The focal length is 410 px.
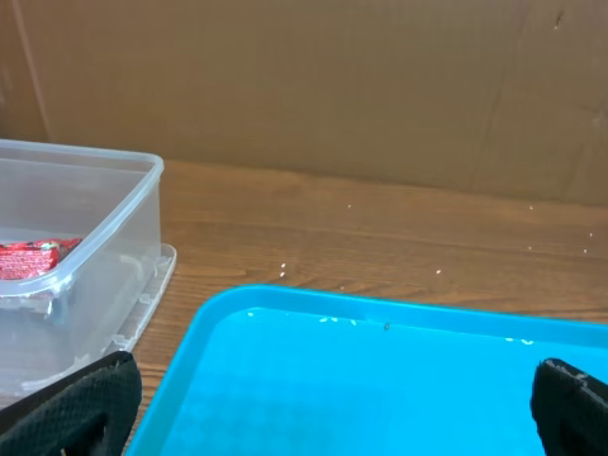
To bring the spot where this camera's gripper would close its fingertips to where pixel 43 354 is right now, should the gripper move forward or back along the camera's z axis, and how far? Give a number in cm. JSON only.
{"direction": "forward", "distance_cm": 16.0}

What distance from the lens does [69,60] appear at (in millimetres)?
581

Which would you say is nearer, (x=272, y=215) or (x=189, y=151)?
(x=272, y=215)

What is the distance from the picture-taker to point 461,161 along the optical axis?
0.59 m

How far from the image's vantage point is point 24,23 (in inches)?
22.18

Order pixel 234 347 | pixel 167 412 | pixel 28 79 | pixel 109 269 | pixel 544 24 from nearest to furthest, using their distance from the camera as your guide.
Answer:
pixel 167 412 → pixel 109 269 → pixel 234 347 → pixel 544 24 → pixel 28 79

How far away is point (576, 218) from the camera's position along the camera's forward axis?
55.3 cm

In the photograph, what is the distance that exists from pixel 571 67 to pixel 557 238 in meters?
0.23

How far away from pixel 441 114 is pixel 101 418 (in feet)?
1.84

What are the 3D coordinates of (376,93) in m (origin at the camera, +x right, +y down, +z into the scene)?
(0.100, -0.184, 0.554)

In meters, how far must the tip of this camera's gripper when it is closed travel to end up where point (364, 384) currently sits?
0.22

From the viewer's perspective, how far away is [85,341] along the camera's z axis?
27.3 cm

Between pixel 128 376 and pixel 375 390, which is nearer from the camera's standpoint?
pixel 128 376

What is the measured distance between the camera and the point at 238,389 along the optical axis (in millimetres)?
284

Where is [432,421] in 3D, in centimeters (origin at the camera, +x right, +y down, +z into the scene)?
(8.6, 13.0, 26.8)

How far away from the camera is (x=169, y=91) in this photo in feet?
1.93

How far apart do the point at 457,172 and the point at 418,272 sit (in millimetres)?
246

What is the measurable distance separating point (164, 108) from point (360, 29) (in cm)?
29.4

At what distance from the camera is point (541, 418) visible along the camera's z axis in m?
0.09

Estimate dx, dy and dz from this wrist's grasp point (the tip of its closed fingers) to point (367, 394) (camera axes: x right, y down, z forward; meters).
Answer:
(0.038, 0.083, 0.190)

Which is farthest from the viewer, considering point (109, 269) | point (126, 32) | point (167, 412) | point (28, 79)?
point (28, 79)

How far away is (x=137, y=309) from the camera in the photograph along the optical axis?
0.35 metres

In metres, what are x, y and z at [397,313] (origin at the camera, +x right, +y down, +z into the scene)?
(0.080, 0.073, 0.348)

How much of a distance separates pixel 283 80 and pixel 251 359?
0.39 m

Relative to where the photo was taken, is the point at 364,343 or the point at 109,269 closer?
the point at 109,269

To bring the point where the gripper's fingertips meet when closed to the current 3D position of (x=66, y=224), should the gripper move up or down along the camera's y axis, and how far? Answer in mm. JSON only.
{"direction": "up", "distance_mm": 37}

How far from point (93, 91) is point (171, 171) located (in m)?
0.16
